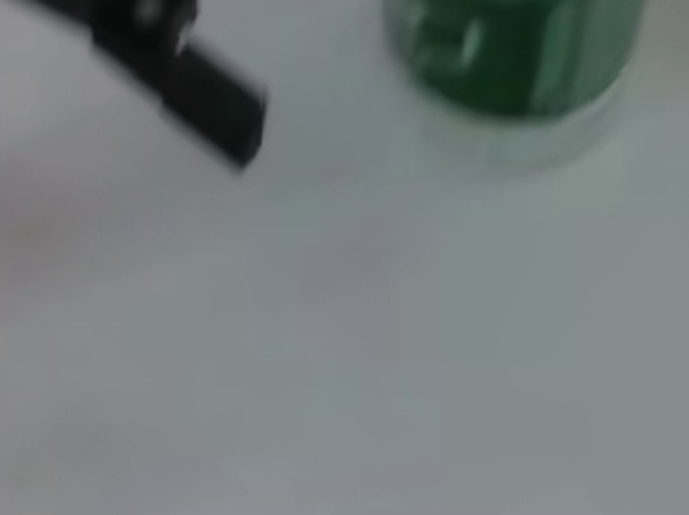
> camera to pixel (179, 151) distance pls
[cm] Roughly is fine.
~35 cm
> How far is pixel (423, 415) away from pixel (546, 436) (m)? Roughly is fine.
~0.03 m
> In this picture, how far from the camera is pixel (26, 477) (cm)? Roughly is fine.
~31 cm
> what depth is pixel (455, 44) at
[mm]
~285 mm
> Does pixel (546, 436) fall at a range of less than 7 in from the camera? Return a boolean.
false
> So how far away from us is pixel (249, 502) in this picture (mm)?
~308 mm
